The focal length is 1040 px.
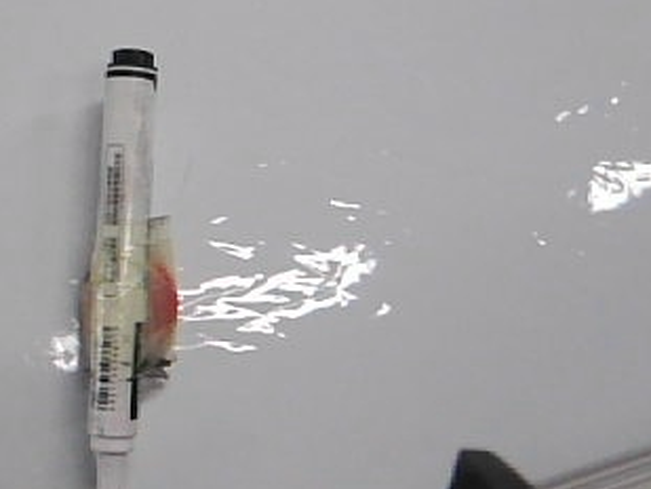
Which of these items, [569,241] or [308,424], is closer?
[308,424]

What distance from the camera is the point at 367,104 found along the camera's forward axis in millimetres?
343

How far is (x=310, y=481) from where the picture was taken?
1.096ft

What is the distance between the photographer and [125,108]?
29.4 cm

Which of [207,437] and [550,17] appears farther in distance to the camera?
[550,17]

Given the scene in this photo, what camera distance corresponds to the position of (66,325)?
31.3cm

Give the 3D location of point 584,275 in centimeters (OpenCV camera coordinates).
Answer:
(8.6, 1.0, 36.5)

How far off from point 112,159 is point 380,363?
0.366 ft

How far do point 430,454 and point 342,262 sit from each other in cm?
6.9

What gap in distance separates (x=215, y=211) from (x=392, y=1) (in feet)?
0.301

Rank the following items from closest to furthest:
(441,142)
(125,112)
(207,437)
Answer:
(125,112) < (207,437) < (441,142)

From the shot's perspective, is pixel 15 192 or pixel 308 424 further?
pixel 308 424

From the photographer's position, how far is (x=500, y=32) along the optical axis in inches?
14.04

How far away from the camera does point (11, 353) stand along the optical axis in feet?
1.007

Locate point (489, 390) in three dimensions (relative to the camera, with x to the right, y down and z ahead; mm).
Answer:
(54, 48, 354)

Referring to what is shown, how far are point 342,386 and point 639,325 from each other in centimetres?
10.7

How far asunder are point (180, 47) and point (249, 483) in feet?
0.457

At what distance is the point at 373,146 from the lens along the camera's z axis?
34.4cm

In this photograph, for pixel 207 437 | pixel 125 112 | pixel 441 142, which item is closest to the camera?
pixel 125 112

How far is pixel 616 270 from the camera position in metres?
0.368

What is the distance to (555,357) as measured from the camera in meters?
0.361

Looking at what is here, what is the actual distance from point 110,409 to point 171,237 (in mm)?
60

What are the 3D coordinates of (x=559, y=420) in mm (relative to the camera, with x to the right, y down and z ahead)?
(77, 58, 361)
